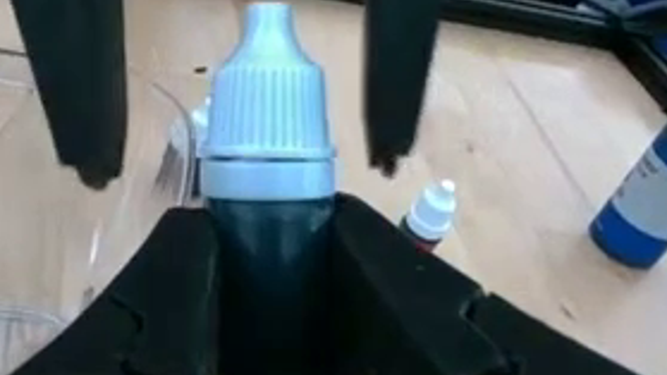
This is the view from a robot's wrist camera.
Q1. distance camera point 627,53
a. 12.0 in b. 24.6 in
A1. b

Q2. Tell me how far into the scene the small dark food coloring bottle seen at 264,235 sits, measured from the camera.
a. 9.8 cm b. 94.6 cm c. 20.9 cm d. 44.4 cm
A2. a

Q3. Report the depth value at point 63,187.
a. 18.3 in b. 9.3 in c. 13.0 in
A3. c

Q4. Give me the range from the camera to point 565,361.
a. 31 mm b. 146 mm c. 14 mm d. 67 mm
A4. d

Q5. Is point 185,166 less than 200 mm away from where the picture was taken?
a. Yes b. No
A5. b

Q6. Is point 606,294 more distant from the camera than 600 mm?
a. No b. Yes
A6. a

